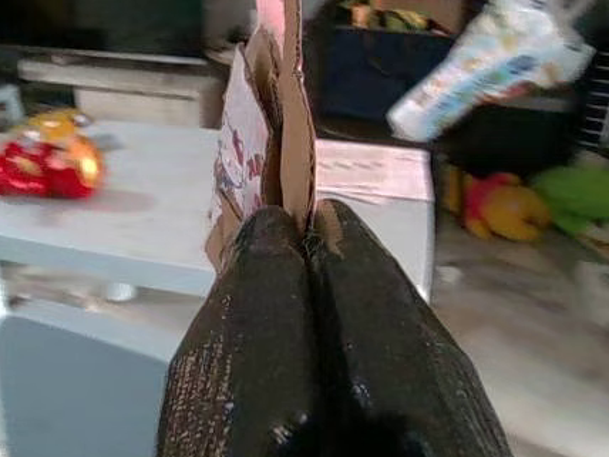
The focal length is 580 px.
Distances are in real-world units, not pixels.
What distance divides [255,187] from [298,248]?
1.42 inches

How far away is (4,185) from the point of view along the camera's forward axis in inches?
34.53

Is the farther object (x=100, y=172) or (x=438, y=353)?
(x=100, y=172)

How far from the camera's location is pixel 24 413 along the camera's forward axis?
16.17 inches

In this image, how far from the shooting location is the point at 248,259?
0.242ft

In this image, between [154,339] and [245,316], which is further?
[154,339]

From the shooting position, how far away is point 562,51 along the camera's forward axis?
4.095ft

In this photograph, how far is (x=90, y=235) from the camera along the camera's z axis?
0.826m

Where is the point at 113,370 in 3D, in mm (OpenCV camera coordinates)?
(-122, 90, 362)

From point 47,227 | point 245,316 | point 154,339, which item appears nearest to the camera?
point 245,316

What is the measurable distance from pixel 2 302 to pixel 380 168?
691 millimetres

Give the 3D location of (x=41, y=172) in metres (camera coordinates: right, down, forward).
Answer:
(-0.414, -0.087, 0.866)

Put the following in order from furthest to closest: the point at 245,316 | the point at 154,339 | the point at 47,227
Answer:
the point at 47,227 > the point at 154,339 > the point at 245,316

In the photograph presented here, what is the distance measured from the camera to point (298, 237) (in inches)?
3.46

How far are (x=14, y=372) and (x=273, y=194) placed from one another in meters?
0.370

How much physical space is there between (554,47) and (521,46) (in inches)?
2.49

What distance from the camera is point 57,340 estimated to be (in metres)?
0.373

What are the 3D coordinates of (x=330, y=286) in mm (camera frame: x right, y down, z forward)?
(3, 7, 72)

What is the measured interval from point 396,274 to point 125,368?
31.7cm

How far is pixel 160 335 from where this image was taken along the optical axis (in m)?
0.367

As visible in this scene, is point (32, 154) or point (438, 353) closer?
point (438, 353)

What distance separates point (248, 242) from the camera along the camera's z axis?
78 millimetres
